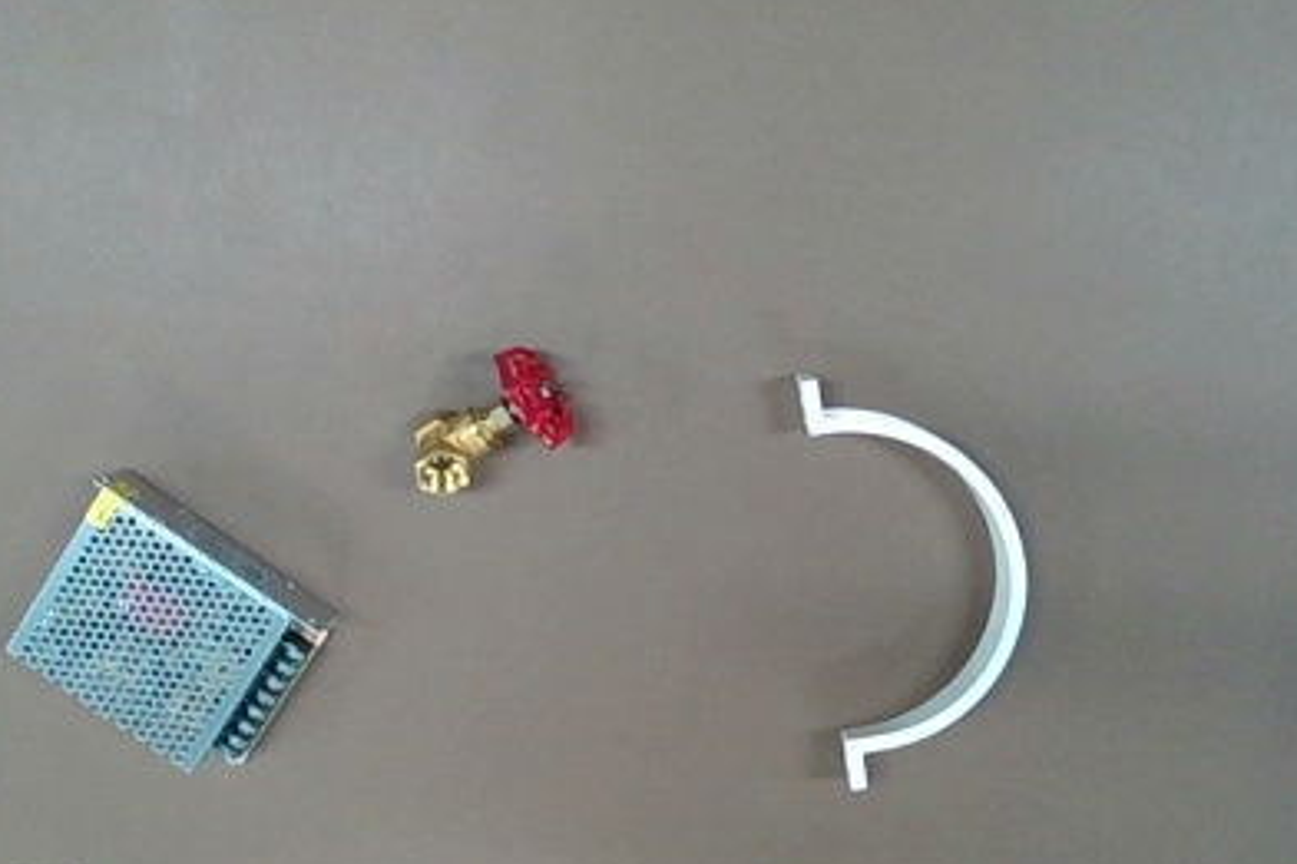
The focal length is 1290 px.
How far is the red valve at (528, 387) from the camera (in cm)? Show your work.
Real size ≈ 4.9 cm
Opposite edges: (509, 348), (558, 446)
Size in the image = √((558 − 509)² + (446 − 348)²) = 110 px
Distance from the camera = focal length × real size ÷ size in the image = 1290 × 4.9 ÷ 110 = 57.5 cm
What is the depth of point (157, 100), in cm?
61.0
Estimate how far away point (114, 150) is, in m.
0.62
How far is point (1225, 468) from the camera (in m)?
0.60
